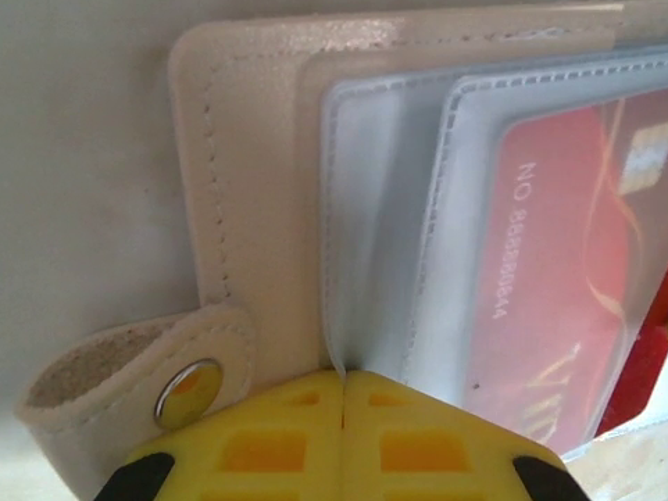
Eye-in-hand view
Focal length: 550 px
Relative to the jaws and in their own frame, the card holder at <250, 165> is 1.1cm left, 4.6cm up and 0.9cm back.
